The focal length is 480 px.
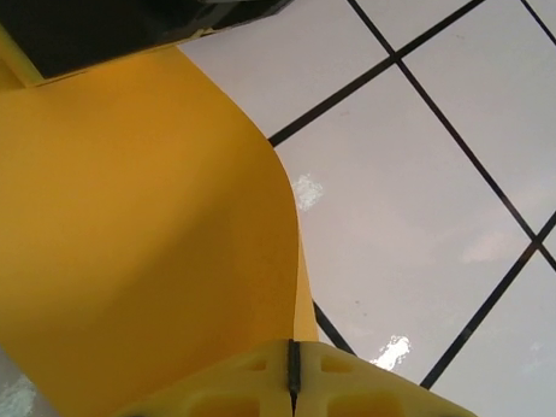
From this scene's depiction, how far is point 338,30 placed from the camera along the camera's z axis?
19.4 cm

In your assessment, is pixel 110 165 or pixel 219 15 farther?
pixel 110 165

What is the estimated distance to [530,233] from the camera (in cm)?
20.3

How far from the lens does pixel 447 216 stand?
0.189 meters

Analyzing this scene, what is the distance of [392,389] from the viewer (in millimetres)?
72

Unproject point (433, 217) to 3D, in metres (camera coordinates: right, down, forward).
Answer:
(0.062, 0.003, 0.187)

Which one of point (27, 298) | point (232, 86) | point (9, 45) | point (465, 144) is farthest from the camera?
point (465, 144)

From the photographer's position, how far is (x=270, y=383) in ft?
0.245

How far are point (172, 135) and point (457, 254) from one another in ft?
0.385

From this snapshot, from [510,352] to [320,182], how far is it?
0.327 feet

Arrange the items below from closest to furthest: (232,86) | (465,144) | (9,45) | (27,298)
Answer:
1. (9,45)
2. (27,298)
3. (232,86)
4. (465,144)

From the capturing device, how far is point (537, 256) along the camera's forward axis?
0.201 metres

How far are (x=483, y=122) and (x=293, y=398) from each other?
0.587 feet

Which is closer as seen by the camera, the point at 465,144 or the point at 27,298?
the point at 27,298

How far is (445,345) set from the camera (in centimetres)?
17.4

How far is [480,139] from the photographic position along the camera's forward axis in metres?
0.206

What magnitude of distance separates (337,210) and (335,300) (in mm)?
32

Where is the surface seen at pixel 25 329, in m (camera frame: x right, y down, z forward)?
(-0.067, 0.032, 0.129)

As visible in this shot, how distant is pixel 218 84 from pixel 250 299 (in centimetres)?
7.6

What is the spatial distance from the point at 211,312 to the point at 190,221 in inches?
1.13

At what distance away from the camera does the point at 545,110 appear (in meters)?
0.227

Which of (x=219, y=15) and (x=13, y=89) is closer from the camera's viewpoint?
(x=219, y=15)

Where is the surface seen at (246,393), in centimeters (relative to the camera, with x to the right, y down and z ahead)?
(-0.5, 2.8, 7.2)
